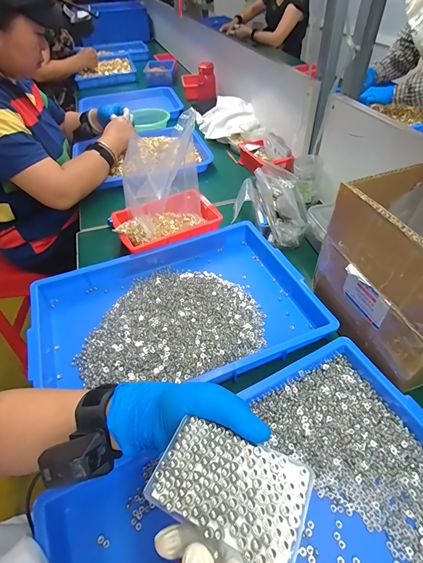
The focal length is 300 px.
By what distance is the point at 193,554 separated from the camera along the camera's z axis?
0.167m

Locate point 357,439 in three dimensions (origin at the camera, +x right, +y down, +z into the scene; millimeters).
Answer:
(178, 193, 370)

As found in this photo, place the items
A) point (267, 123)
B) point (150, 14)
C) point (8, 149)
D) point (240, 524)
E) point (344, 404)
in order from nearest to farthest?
point (240, 524) → point (344, 404) → point (8, 149) → point (267, 123) → point (150, 14)

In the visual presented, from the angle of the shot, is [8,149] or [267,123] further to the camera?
[267,123]

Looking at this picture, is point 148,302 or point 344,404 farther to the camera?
point 148,302

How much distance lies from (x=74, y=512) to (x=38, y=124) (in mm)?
830

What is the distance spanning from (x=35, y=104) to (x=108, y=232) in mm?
474

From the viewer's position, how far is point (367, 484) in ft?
1.129

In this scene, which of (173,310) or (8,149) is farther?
(8,149)

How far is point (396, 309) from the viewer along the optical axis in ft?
1.152

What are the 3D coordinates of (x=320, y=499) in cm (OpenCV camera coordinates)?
(12.1, 24.4, 33.8)

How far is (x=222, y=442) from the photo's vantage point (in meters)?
0.213

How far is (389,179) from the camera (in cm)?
39.9

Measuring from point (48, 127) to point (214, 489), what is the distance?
3.143ft

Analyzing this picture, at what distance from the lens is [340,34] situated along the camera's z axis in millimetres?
589

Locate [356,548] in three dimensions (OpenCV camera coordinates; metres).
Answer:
(0.148, 0.272, 0.308)

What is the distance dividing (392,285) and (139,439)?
1.038 feet

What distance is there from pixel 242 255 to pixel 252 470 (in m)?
0.456

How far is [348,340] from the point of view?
0.429 meters

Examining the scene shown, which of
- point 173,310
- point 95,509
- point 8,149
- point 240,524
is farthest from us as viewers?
point 8,149

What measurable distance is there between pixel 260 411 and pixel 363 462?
0.420ft

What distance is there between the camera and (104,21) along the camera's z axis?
1999 millimetres

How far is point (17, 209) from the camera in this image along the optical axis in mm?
789
